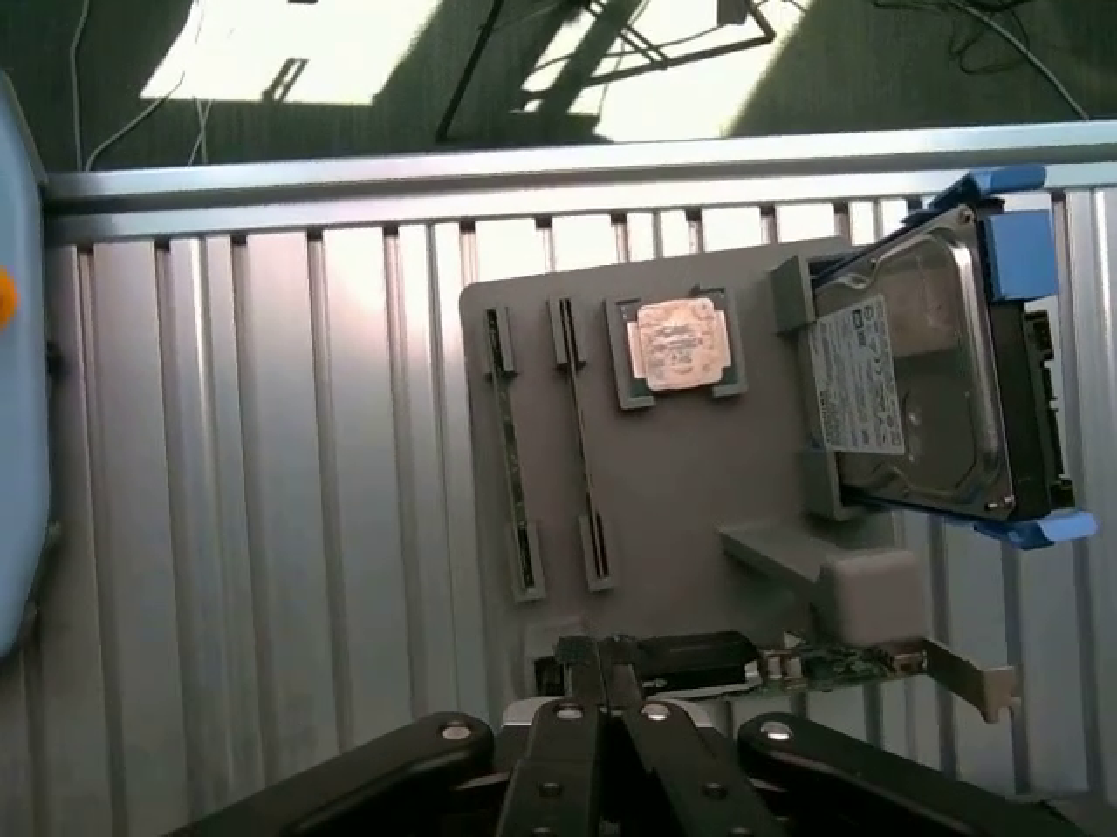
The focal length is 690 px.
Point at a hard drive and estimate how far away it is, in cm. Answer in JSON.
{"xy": [932, 375], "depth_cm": 23.4}
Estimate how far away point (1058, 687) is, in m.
0.366
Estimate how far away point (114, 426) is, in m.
0.357
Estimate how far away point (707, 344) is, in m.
0.340
